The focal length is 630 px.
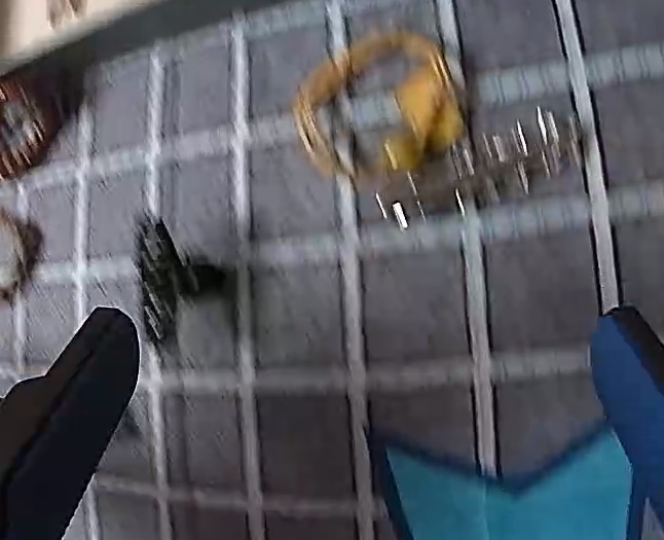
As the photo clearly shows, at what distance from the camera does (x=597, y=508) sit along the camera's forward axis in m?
0.17

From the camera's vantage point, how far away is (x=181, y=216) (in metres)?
0.23

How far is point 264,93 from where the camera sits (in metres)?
0.22

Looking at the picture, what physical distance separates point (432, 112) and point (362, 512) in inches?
5.08

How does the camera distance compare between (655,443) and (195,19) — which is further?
(195,19)

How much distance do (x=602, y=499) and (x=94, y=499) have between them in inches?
7.44

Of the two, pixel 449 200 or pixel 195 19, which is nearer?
pixel 449 200

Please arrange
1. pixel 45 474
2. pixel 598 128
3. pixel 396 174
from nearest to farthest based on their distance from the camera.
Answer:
1. pixel 45 474
2. pixel 598 128
3. pixel 396 174

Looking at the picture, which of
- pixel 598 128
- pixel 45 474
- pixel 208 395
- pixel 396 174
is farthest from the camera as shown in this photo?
pixel 208 395

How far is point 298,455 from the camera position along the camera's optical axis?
20.4 centimetres

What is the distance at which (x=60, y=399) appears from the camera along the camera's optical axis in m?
0.09

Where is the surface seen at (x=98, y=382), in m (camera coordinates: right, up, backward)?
(-0.038, -0.019, -0.098)

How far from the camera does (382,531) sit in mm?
192

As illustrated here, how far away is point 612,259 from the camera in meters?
0.17

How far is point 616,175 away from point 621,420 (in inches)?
3.85

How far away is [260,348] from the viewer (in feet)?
0.70

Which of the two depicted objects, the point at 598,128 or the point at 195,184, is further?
the point at 195,184

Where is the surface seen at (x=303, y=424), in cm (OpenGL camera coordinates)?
(-0.9, -5.1, -20.5)

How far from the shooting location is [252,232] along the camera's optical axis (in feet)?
0.71

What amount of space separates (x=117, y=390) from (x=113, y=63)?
188 millimetres

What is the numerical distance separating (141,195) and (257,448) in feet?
0.34

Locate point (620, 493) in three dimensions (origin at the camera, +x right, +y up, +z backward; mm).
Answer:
(82, -69, -166)

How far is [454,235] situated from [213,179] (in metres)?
0.09
